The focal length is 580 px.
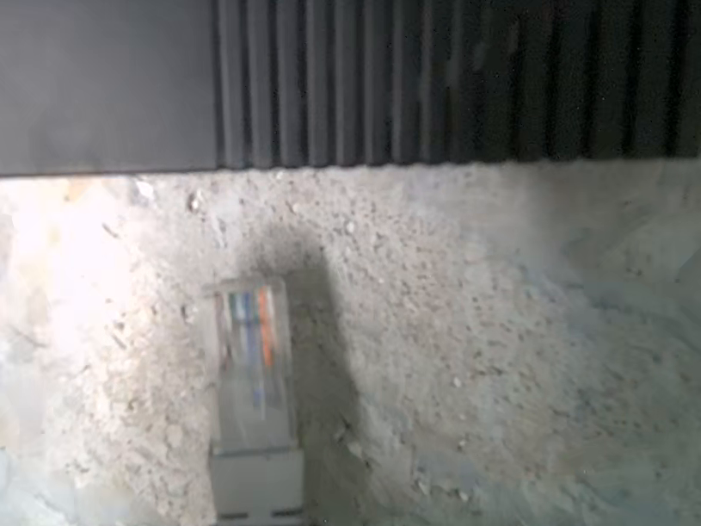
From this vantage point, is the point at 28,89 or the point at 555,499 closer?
the point at 28,89

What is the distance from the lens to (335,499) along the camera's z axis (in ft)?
0.336

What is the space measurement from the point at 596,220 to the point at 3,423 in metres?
0.101

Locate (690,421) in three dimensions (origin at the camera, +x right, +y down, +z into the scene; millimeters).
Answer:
(53, 23, 105)

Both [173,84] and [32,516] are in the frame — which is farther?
[32,516]

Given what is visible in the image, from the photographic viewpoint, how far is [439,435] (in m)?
0.102

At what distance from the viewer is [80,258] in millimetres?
88

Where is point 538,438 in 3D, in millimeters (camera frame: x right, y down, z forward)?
(30, 27, 103)

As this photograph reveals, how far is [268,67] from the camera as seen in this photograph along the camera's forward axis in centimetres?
6.0

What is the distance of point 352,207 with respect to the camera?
3.57 inches

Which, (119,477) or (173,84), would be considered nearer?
(173,84)

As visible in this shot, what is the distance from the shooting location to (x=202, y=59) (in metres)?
0.059

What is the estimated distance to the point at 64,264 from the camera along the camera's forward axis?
88 millimetres

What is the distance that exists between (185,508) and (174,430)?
0.046ft

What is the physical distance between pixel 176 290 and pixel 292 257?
0.76 inches

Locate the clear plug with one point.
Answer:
[251,343]

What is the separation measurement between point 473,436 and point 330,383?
0.082ft

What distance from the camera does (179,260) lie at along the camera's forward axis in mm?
90
